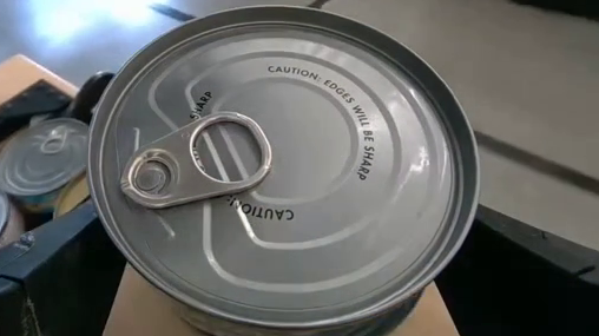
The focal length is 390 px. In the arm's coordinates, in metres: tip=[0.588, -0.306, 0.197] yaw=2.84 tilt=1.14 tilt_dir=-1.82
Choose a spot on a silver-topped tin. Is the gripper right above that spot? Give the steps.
Silver-topped tin: pixel (281, 165)
Spot straight below the gripper: (281, 204)
Gap right in the picture ~ 0.000 m
Gap up in the picture ~ -0.007 m (measured in the arm's xy plane; from this camera angle, the point appears above the landing spot)
Picture right, in the arm's axes = (cos(yaw), sin(yaw)) = (cos(2.84), sin(2.84)) = (-0.955, 0.297)
Picture up, in the arm's axes = (-sin(yaw), cos(yaw)) = (-0.297, -0.955)
Move = gap right * picture right + gap up * picture up = 0.000 * (-0.955, 0.297) + (-0.007) * (-0.297, -0.955) = (0.002, 0.007) m
Goal = tip + move = (0.588, -0.306) + (0.002, 0.007) = (0.590, -0.299) m
Length of the move = sqrt(0.002**2 + 0.007**2) = 0.007 m
Lined up (within 0.02 m)? 0.007 < 0.02, so yes
